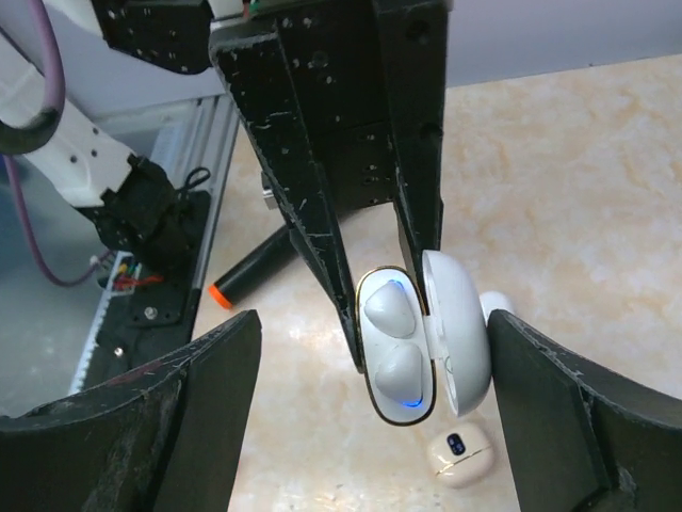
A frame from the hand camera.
Next: overall length of the lid. Give it in meters. Roughly is fine. -> 0.05 m
How much distance lies between the case near (391, 357) and the lid near (457, 330), point to point? Give it in meters. Roughly is fine. -> 0.02 m
Compared to 0.036 m, is the lid wider? Return a boolean. -> false
